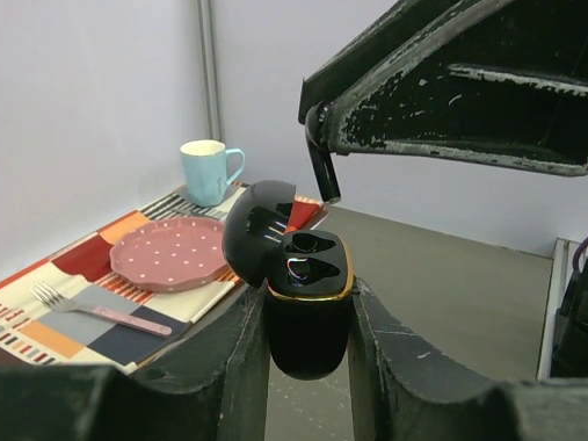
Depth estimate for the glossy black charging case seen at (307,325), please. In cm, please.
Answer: Around 12.0 centimetres
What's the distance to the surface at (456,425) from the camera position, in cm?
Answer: Around 4.3 centimetres
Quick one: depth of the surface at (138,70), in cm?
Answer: Around 83.5 centimetres
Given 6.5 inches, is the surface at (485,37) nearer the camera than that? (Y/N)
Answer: Y
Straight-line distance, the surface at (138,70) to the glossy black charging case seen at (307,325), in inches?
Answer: Around 32.6 inches
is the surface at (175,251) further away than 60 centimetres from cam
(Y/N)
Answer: Y
